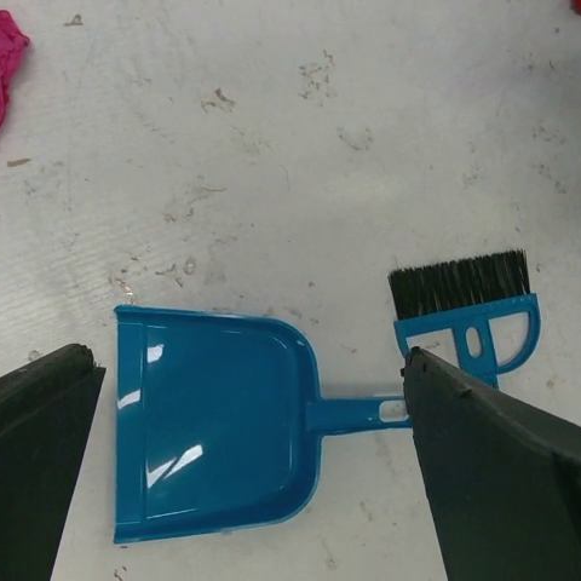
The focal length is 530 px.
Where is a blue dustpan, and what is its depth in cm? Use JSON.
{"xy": [224, 420], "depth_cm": 30.9}
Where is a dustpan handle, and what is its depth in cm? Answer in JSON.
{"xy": [338, 416], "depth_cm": 30.9}
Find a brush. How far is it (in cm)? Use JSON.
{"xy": [459, 293], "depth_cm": 35.3}
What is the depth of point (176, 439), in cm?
30.1
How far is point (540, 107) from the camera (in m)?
0.385
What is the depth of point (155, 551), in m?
0.295
